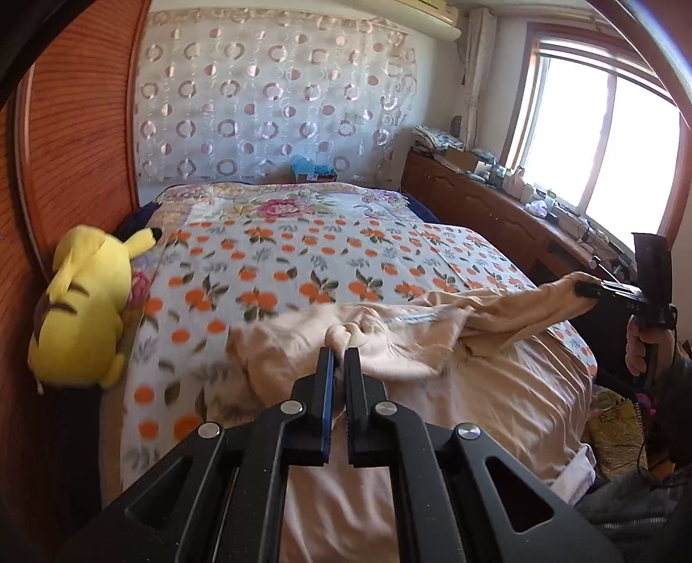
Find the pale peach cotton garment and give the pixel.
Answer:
(454, 347)

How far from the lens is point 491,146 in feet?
5.371

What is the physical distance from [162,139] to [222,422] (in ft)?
6.635

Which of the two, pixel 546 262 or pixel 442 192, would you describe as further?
pixel 442 192

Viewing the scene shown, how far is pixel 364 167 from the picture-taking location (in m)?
2.005

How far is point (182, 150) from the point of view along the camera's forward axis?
57.79 inches

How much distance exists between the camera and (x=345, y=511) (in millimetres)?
132

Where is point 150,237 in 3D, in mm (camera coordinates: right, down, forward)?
(-487, -141, 559)

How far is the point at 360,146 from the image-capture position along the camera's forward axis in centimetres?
188.8

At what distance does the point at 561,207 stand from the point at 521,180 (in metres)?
0.328

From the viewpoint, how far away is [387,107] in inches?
67.49

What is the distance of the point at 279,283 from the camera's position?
311mm

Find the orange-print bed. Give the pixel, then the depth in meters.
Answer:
(303, 260), 0.355 meters

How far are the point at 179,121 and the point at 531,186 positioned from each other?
2425 mm

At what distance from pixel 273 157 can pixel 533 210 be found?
179.7 cm

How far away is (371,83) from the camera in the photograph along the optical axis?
156.9 centimetres

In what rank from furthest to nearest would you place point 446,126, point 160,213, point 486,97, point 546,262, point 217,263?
point 446,126 → point 486,97 → point 546,262 → point 160,213 → point 217,263

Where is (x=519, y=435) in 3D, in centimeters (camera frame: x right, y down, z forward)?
(17.3, 13.7, 18.5)

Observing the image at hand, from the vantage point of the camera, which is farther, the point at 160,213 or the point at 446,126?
the point at 446,126
